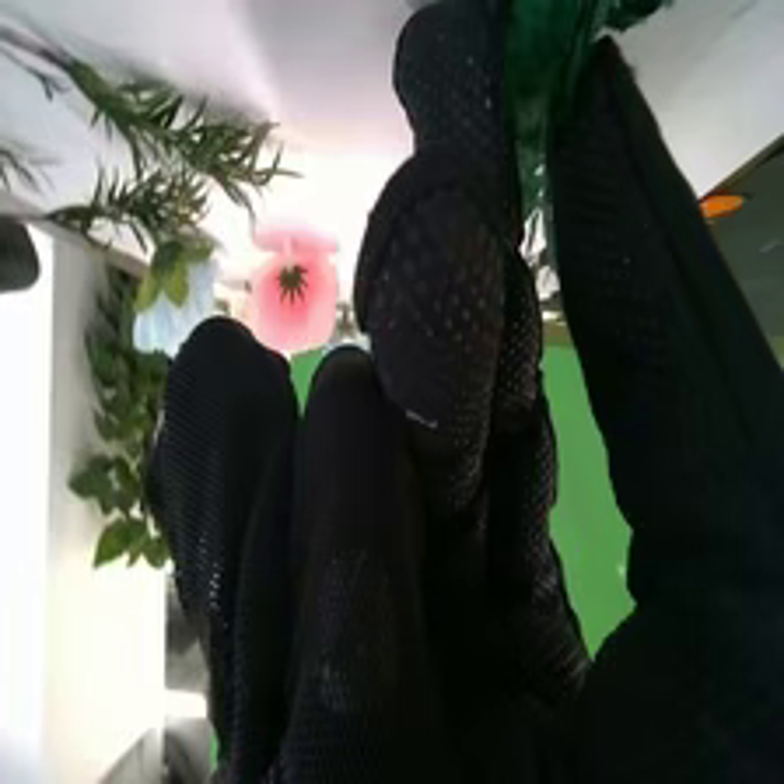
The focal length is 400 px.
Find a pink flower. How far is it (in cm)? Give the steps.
Pixel: (292, 302)
Endpoints: (253, 285), (337, 296)
Apparent span = √((337 - 253)² + (296 - 285)²) = 85 px
True span ≈ 5.0 cm
Distance from the camera = focal length · true span / apparent span = 400 · 5.0 / 85 = 23.5 cm
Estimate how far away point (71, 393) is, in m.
2.430
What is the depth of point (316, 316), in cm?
24.0
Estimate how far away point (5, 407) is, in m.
2.301
